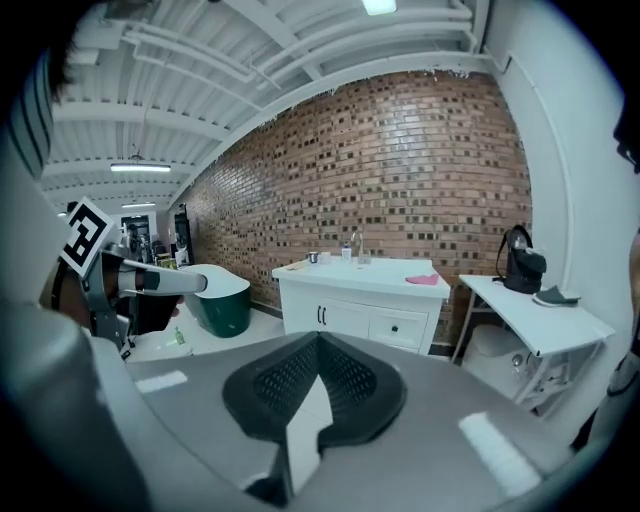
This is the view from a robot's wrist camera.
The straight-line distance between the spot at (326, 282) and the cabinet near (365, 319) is 30 cm.
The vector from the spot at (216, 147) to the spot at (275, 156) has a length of 172 cm.
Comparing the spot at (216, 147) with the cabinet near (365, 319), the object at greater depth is the spot at (216, 147).
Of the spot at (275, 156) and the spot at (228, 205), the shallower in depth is the spot at (275, 156).
